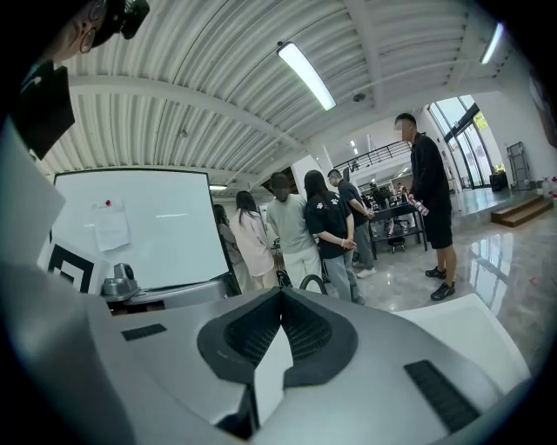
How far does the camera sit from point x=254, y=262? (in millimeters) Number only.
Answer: 1267
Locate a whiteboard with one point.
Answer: x=174, y=235
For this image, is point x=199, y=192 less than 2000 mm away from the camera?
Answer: Yes.
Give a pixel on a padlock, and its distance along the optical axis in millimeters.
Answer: Not in the image.
